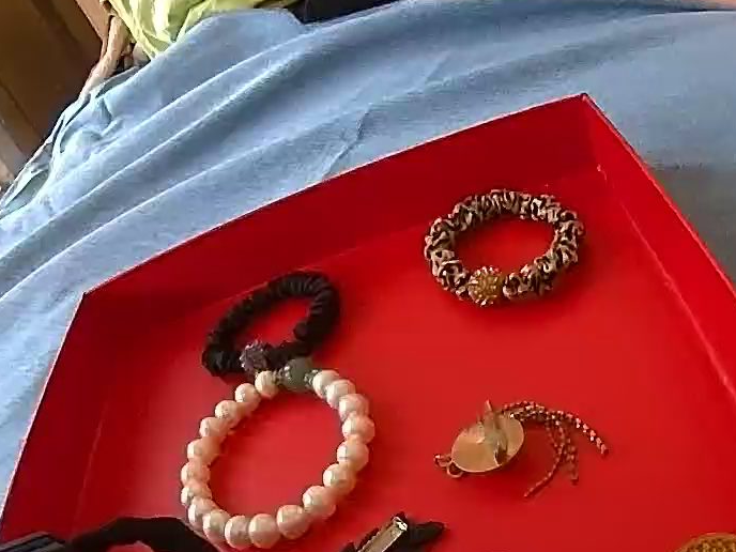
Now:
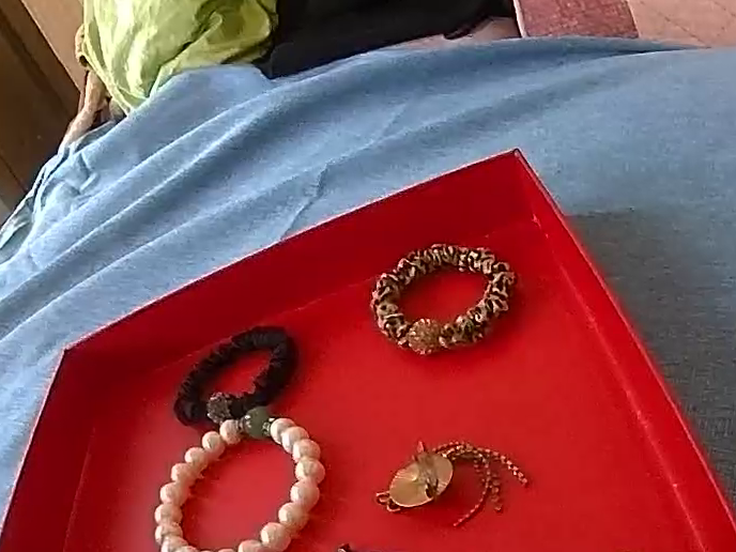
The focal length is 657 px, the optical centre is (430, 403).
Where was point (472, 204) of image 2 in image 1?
[535, 149]
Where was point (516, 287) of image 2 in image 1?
[584, 238]
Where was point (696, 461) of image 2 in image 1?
out of view
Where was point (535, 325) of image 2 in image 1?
[608, 280]
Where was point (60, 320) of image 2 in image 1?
[78, 266]
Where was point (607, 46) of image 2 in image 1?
[661, 2]
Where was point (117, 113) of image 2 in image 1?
[141, 58]
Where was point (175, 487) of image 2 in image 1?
[204, 444]
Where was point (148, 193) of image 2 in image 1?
[174, 135]
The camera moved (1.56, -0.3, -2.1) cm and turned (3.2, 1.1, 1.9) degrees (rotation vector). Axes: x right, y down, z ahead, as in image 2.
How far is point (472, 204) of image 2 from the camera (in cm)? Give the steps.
In image 1: (535, 149)
Lens distortion: too large to triangulate
Depth ≈ 27.2 cm
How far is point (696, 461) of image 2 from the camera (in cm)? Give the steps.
In image 1: out of view, so can't triangulate
Depth ≈ 14.0 cm
